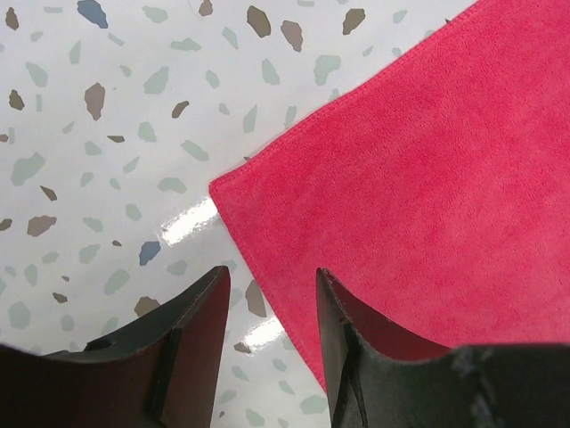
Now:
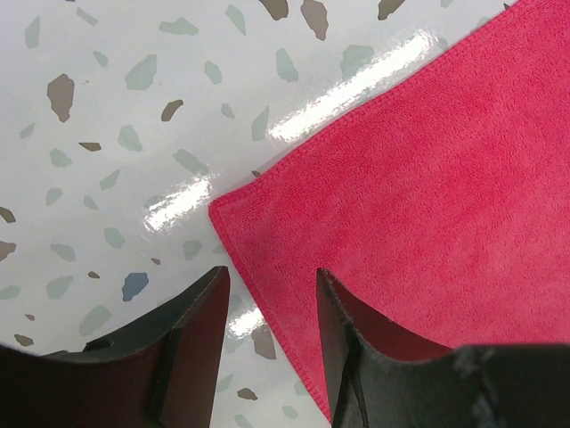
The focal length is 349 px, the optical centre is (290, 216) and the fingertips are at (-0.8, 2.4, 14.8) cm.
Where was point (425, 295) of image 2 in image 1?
[392, 261]
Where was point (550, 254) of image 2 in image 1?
[500, 225]
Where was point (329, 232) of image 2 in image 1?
[307, 206]
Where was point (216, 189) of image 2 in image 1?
[215, 171]
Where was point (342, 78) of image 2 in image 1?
[315, 81]
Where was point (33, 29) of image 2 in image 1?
[75, 50]
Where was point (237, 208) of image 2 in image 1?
[232, 186]
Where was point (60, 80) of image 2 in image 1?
[94, 88]
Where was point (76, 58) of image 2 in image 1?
[107, 70]
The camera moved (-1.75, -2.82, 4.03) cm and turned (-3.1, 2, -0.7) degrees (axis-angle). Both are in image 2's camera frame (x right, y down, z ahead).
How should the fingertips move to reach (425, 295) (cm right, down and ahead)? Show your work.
Same point in image 1: (392, 261)
Lens distortion: small
Without the rotation = (392, 261) rotated by (3.1, -2, 0.7) degrees = (378, 243)
Parallax in y = 243 - 295 = -52 px
Pixels from centre = 243 - 216 = 27 px
Depth = (focal length * move down - pixels from centre * move ahead) / parallax = (349 * (-2.82) - 27 * 4.03) / (-52) = (-984.18 - 108.81) / (-52) = -1092.99 / (-52) = 21.0 cm
Right of the camera = (x - centre x) * depth / focal length = (425 - 290) * 21.0 / 349 = 8.1 cm
Down from the camera = (y - centre y) * depth / focal length = (295 - 216) * 21.0 / 349 = 4.8 cm
Offset = (right, down, depth) - fingertips = (8.1, 4.8, 21.0) - (-0.8, 2.4, 14.8) = (8.9, 2.4, 6.2) cm
Between the fingers? no
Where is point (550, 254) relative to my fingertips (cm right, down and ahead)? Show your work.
Same point in image 1: (500, 225)
Lens distortion: small
Without the rotation = (500, 225) rotated by (3.1, -2, 0.7) degrees = (484, 209)
Parallax in x = 484 - 550 = -66 px
Pixels from centre = 484 - 290 = 194 px
Depth = (focal length * move right - pixels from centre * move ahead) / parallax = (349 * (-1.75) - 194 * 4.03) / (-66) = (-610.75 - 781.82) / (-66) = -1392.57 / (-66) = 21.1 cm
Right of the camera ~ 16.0 cm
Down from the camera ~ 2.3 cm
Offset = (right, down, depth) - fingertips = (16.0, 2.3, 21.1) - (-0.8, 2.4, 14.8) = (16.8, -0.1, 6.3) cm
Between the fingers? no
